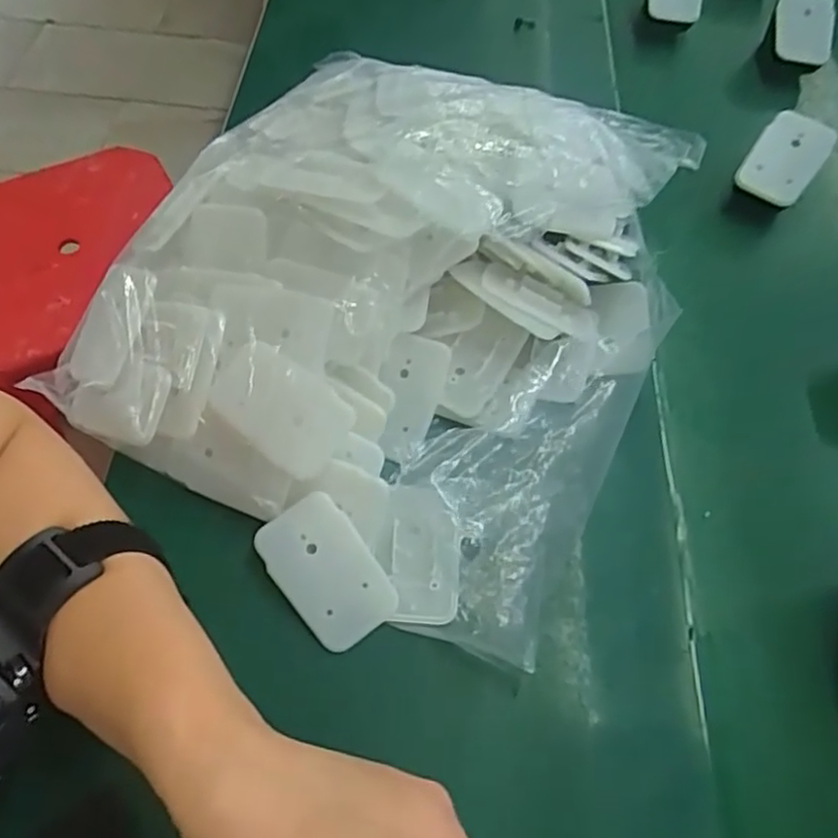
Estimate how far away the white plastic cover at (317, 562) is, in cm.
32.4
